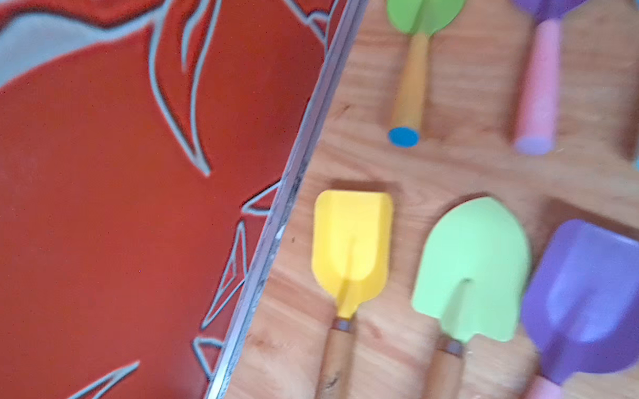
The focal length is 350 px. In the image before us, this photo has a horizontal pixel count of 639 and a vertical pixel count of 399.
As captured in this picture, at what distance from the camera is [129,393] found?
0.937 ft

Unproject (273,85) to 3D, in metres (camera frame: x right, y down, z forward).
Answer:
(-0.046, -0.104, 0.354)

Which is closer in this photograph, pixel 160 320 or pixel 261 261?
pixel 160 320

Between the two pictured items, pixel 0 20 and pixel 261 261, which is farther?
pixel 261 261

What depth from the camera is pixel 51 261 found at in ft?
0.671

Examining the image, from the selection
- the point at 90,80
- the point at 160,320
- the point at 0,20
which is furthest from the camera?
the point at 160,320

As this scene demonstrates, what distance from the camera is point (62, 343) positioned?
22.1 centimetres

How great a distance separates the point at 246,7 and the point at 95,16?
0.127 metres

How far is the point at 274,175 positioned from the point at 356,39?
15.4 centimetres

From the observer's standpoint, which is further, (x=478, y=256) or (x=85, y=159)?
(x=478, y=256)

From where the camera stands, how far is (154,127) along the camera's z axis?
24.5 centimetres

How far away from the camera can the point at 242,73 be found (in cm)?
31.1

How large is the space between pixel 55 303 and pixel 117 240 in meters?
0.050

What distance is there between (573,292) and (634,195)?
0.079 metres

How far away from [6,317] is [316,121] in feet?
1.017

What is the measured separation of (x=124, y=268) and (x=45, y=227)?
0.063 meters

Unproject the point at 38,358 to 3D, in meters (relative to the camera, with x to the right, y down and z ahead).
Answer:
(-0.174, 0.092, 0.210)

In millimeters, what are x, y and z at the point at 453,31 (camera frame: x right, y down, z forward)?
(122, -143, 336)

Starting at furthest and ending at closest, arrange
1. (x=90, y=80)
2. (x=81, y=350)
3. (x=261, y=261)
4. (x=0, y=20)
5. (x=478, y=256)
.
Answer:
(x=261, y=261) > (x=478, y=256) > (x=81, y=350) > (x=90, y=80) > (x=0, y=20)

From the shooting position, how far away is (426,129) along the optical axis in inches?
12.64

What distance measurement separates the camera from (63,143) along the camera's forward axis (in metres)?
0.197

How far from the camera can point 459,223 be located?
0.285 m

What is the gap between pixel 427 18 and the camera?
337mm
